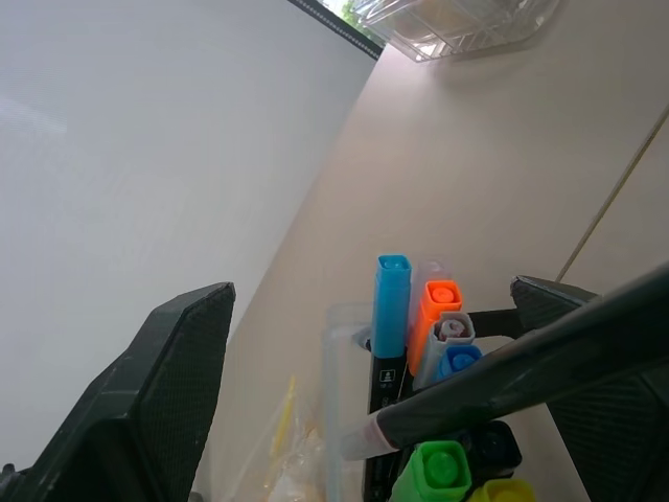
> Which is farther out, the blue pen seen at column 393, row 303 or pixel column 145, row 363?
blue pen seen at column 393, row 303
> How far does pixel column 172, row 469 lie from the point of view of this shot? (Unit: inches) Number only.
2.5
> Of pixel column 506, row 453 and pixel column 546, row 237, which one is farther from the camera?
pixel column 546, row 237
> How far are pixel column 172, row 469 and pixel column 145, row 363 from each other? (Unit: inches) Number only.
0.7
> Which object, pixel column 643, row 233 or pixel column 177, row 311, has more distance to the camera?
pixel column 643, row 233
